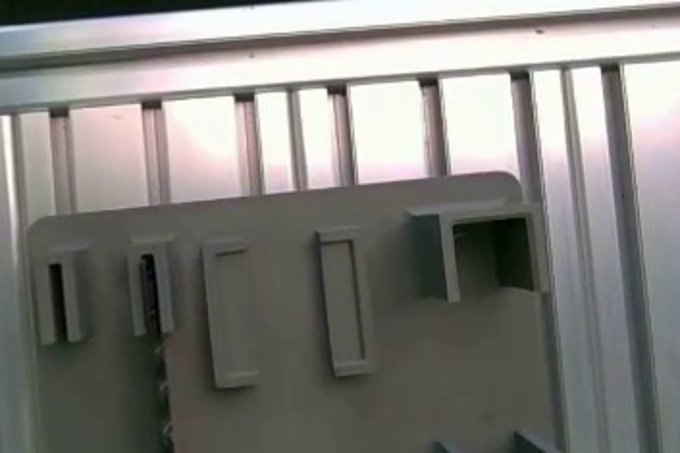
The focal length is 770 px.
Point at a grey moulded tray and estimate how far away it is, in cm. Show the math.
Location: (274, 347)
Opposite edges: (47, 444), (551, 394)
Apparent size = √((551 - 47)² + (444 - 394)²) = 506 px
True size ≈ 21.0 cm
Depth = focal length · true size / apparent size = 770 · 21.0 / 506 = 32.0 cm
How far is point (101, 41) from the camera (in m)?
0.325
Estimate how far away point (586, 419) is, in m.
0.323
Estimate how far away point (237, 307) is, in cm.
30.7
